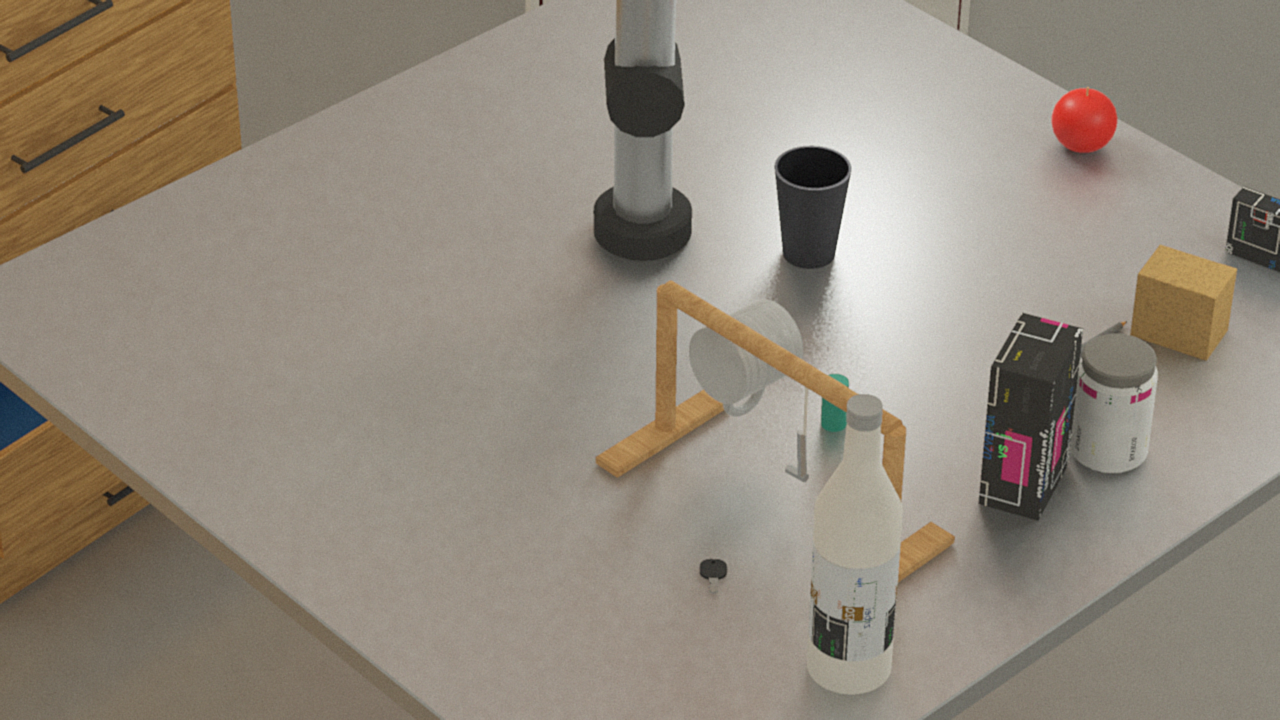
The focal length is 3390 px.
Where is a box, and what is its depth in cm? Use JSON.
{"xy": [1183, 302], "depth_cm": 336.5}
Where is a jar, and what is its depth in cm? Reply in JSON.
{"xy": [1114, 403], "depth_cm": 319.4}
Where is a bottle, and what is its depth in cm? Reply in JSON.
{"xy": [855, 562], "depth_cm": 291.6}
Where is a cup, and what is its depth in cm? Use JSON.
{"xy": [811, 203], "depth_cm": 344.5}
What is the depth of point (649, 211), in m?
3.501
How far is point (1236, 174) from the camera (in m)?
5.291
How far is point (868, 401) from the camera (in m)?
2.860
